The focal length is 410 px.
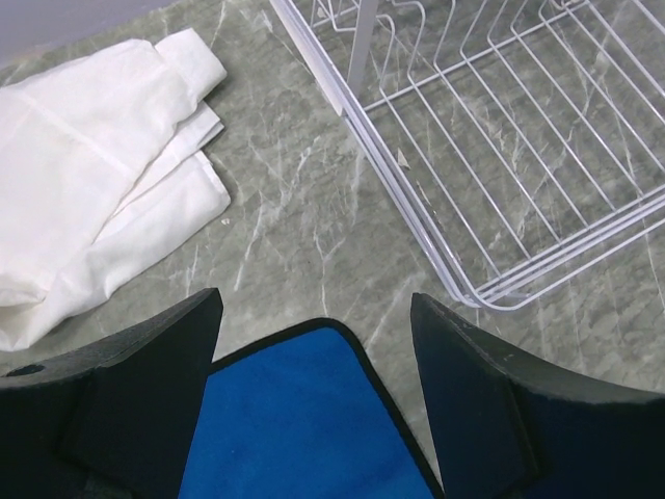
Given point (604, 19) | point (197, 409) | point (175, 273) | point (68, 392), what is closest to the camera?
point (68, 392)

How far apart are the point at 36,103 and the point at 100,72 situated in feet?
0.223

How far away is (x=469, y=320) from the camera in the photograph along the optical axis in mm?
348

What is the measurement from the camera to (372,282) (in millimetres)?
360

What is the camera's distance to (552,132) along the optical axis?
389 mm

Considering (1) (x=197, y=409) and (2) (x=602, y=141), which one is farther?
(2) (x=602, y=141)

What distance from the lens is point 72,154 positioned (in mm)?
381

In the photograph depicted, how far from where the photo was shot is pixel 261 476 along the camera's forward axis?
320 millimetres

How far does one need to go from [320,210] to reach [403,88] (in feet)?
0.505

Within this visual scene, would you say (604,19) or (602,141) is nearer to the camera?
(602,141)

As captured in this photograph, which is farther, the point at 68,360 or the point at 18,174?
the point at 18,174

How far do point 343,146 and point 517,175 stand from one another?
0.167 metres

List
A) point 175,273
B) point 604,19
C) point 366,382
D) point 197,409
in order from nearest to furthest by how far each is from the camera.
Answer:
point 197,409, point 366,382, point 175,273, point 604,19

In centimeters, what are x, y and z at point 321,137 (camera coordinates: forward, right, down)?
(40.0, -0.9, -11.2)

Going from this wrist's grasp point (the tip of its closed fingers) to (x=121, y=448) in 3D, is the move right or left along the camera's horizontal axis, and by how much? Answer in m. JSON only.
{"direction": "left", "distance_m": 0.036}

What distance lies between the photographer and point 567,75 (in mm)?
405

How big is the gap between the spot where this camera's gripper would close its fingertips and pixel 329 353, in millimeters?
203

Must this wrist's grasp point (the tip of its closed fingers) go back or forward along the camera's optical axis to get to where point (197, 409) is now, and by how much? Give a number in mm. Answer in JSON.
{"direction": "back", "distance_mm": 22}

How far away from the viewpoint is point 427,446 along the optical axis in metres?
0.324

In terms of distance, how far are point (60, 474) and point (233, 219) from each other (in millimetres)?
326

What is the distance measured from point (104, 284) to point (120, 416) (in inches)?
12.80

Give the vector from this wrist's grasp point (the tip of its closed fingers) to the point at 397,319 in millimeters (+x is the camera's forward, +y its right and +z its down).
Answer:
(202, 63, 40)

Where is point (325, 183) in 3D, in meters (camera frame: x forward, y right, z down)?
(0.387, -0.005, -0.065)

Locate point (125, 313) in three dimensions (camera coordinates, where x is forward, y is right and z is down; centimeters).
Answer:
(36.4, -18.5, 5.5)

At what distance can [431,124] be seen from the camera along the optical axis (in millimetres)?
398

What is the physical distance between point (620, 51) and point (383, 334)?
0.375 m

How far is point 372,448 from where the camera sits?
321 millimetres
